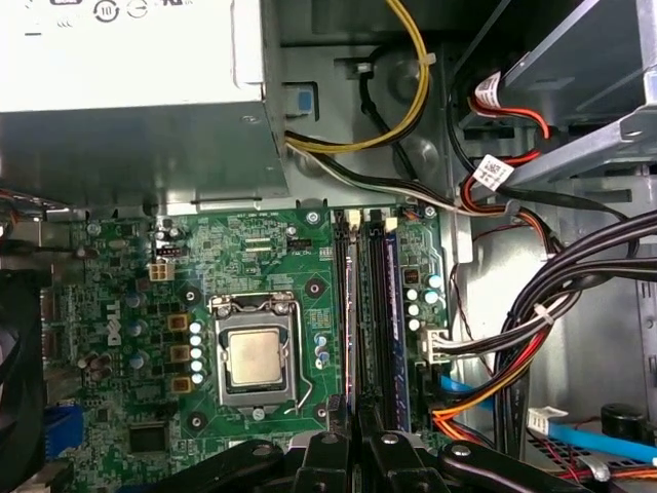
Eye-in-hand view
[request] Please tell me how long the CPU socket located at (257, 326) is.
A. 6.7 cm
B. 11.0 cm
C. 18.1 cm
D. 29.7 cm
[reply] A
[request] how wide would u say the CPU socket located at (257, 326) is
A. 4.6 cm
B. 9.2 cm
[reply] A
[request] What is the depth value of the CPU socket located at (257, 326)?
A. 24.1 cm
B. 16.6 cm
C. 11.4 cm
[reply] A
